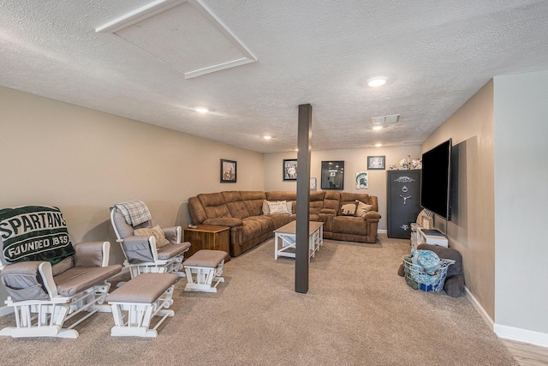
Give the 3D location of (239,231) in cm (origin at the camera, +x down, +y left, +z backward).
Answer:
(87, 63, -407)

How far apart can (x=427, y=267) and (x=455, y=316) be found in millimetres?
585

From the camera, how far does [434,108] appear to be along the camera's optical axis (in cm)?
287

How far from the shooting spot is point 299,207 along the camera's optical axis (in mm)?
2732

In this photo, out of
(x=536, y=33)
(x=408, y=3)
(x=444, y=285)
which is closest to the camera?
(x=408, y=3)

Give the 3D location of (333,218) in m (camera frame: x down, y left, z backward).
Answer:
(0.83, -1.40, -5.27)

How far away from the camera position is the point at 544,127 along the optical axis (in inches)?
74.2

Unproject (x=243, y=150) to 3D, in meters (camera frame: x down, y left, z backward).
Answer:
(-0.91, 0.85, -6.27)

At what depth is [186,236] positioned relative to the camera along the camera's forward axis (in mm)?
3873

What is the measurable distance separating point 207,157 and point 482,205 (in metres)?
4.52

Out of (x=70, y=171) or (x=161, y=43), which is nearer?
(x=161, y=43)

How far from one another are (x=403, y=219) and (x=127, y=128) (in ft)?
19.1

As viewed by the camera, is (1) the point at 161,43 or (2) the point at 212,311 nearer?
(1) the point at 161,43

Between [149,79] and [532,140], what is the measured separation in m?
3.43

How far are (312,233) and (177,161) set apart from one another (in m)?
2.76

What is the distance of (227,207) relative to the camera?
5.18m

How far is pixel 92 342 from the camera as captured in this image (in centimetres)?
187

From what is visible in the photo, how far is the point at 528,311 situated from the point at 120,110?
483cm

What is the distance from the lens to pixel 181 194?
13.9 ft

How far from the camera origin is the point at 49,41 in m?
1.52

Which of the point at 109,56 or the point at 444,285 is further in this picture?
the point at 444,285

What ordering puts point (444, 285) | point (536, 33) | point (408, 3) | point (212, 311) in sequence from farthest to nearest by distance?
point (444, 285), point (212, 311), point (536, 33), point (408, 3)

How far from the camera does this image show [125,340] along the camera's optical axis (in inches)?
74.4
